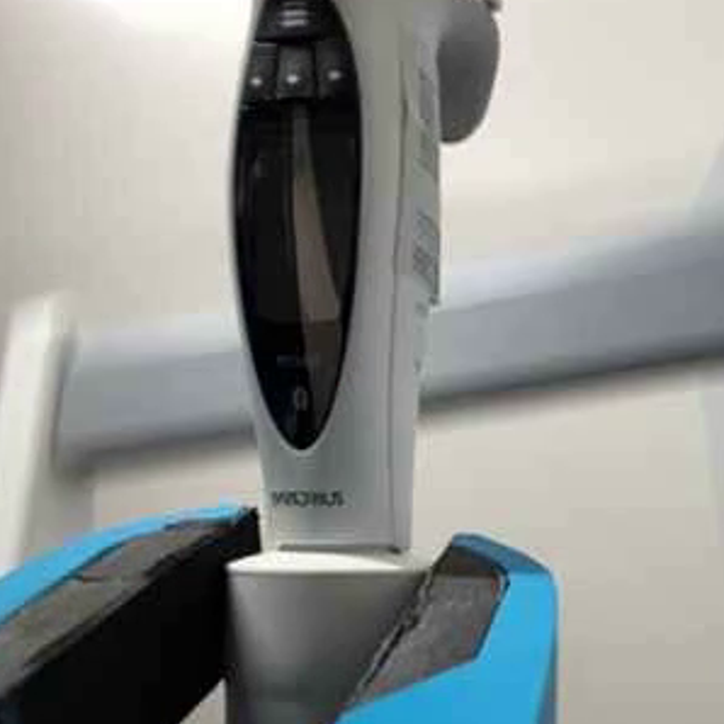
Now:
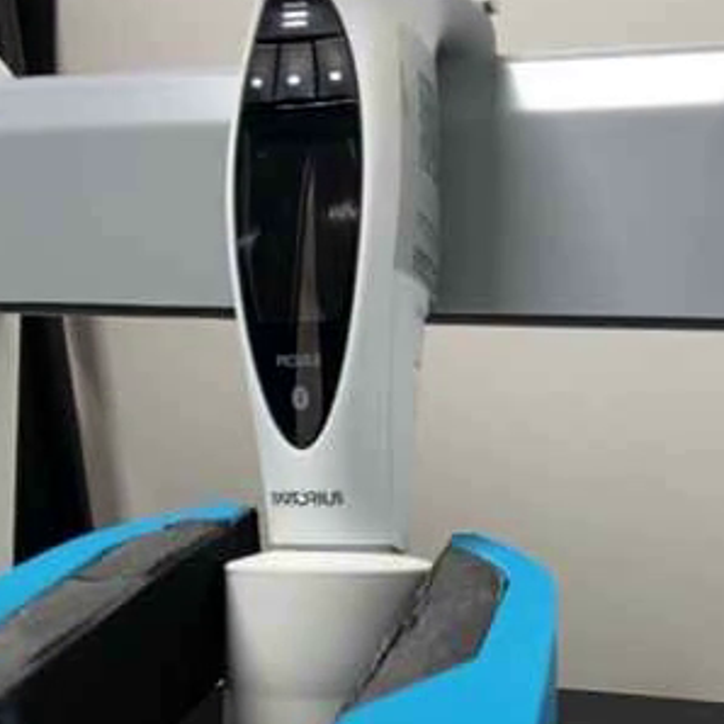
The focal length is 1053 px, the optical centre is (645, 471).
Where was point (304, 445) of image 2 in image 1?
moved
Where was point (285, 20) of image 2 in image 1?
moved
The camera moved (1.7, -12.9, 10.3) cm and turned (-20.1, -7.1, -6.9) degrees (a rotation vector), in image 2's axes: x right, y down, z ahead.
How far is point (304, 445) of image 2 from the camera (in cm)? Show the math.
In image 1: it moved, so can't triangulate
Estimated depth ~ 13.3 cm
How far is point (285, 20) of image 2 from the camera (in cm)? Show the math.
In image 1: it moved, so can't triangulate
Estimated depth ~ 13.3 cm
